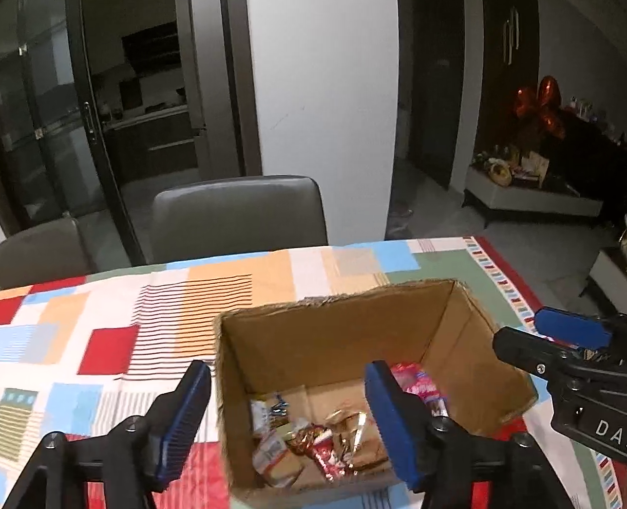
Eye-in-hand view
Operator: Need the camera-distance difference: the tablecloth at pixel 48,357 minus the open cardboard box at pixel 340,328.
Robot: 0.2 ft
Operator: Less than 20 ft between the lens and the point at 522,211? True or false?
Robot: true
Operator: Distance between the tablecloth at pixel 48,357 and the point at 339,368 please
Robot: 1.6 ft
Operator: which is deeper the point at 432,162 or the point at 234,319
Robot: the point at 432,162
